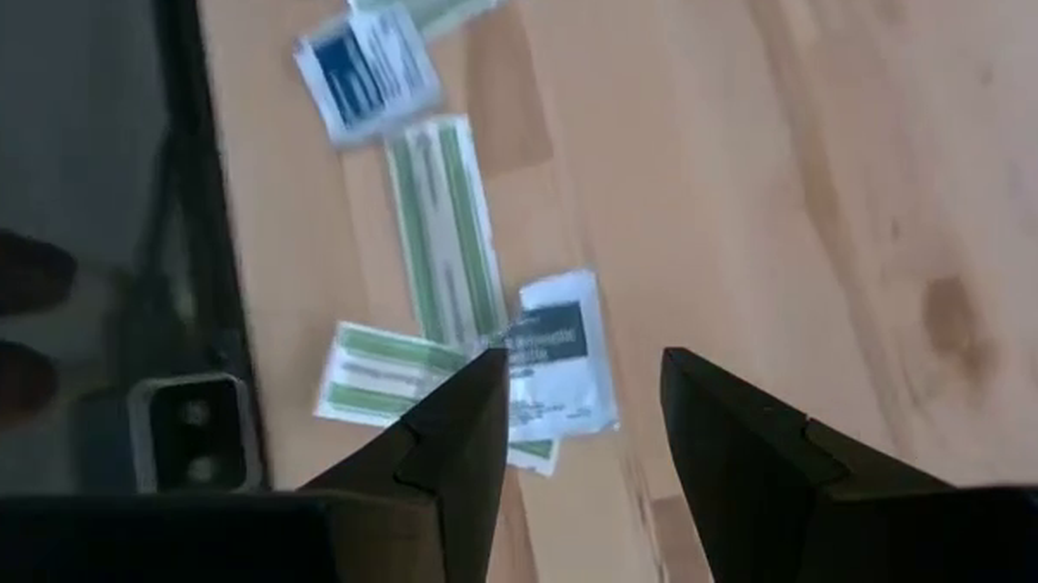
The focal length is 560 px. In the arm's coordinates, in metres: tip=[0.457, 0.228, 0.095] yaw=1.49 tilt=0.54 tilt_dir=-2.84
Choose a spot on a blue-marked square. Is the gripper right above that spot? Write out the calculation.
Blue-marked square: at (366, 68)
Spot straight below the gripper: (626, 359)
Offset right in the picture ≈ -0.101 m
Offset up in the picture ≈ 0.115 m
Picture right, in the arm's axes = (cos(yaw), sin(yaw)) = (cos(1.49), sin(1.49)) = (0.081, 0.997)
Picture up, in the arm's axes = (-sin(yaw), cos(yaw)) = (-0.997, 0.081)
Move = offset right * picture right + offset up * picture up = -0.101 * (0.081, 0.997) + 0.115 * (-0.997, 0.081) = (-0.123, -0.091) m
Target = tip + move = (0.457, 0.228) + (-0.123, -0.091) = (0.334, 0.137) m
Distance to move = sqrt((-0.123)^2 + (-0.091)^2) = 0.153 m
Lined up (within 0.02 m)? 0.153 >= 0.02, so no
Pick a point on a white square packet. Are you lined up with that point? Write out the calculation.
White square packet: at (556, 351)
Spot straight below the gripper: (626, 359)
Offset right in the picture ≈ -0.025 m
Offset up in the picture ≈ 0.003 m
Picture right, in the arm's axes = (cos(yaw), sin(yaw)) = (cos(1.49), sin(1.49)) = (0.081, 0.997)
Picture up, in the arm's axes = (-sin(yaw), cos(yaw)) = (-0.997, 0.081)
Move = offset right * picture right + offset up * picture up = -0.025 * (0.081, 0.997) + 0.003 * (-0.997, 0.081) = (-0.005, -0.025) m
Target = tip + move = (0.457, 0.228) + (-0.005, -0.025) = (0.452, 0.203) m
Distance to move = sqrt((-0.005)^2 + (-0.025)^2) = 0.025 m
Lined up (within 0.02 m)? 0.025 >= 0.02, so no
